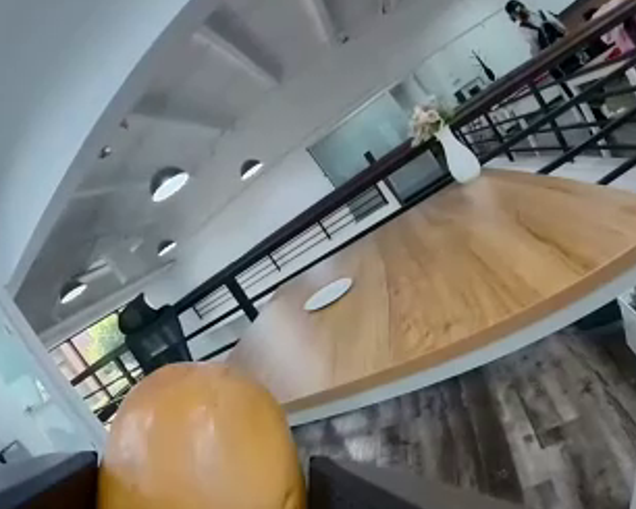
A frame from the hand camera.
How far apart are the point at 229,96 and the point at 383,102 in real space, point to point? Best guess: 3.08 m.
For this image, is the point at 1,374 less than 0.9 m away from the camera? Reply YES or NO. NO
Verify: the point at 302,310 has smaller depth from the camera than the point at 240,158. Reply YES or NO. YES
What is the distance between the camera and the point at 229,96? Approximately 5.45 m.
Distance of the point at 312,129 from the lens? Its depth is about 6.40 m.
Check whether the distance from the camera to the point at 225,146 is below 20 m. Reply YES or NO. YES
Calculate the distance from the point at 240,158 to the point at 312,129. Around 1.65 m, point to point.
